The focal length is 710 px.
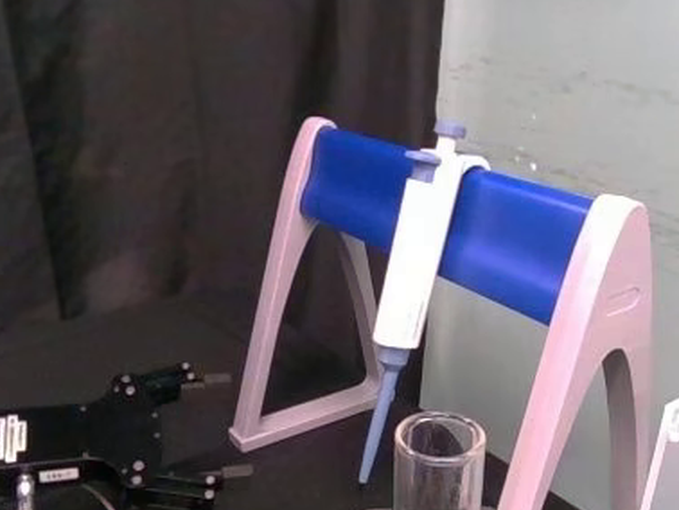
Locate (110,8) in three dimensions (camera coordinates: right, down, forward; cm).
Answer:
(-24.1, -26.0, 77.6)

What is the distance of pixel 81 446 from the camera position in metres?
0.420

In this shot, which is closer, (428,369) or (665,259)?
(665,259)

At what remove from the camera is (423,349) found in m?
1.073

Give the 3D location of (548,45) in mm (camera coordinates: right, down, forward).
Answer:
(241, -240, 817)

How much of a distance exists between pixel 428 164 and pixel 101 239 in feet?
1.817

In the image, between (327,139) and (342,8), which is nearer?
(327,139)

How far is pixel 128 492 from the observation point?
0.416 meters

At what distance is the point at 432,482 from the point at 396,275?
0.963 feet

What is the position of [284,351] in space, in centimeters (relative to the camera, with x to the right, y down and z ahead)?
(-6.0, 10.7, 78.1)

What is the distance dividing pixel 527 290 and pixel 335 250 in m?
0.616

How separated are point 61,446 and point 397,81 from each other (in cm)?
64.1

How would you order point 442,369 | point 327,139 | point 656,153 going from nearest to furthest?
point 327,139
point 656,153
point 442,369

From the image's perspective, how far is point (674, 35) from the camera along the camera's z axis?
69.8cm

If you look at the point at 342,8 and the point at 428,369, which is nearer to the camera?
the point at 342,8

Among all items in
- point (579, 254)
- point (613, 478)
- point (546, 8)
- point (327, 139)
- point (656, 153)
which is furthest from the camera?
point (546, 8)

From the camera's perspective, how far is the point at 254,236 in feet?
3.102

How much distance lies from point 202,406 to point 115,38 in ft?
1.342

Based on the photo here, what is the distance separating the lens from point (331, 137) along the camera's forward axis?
0.541 m

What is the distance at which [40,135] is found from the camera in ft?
2.538

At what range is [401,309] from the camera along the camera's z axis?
427mm

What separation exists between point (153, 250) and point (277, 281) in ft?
1.187

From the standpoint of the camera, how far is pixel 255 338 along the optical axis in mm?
601
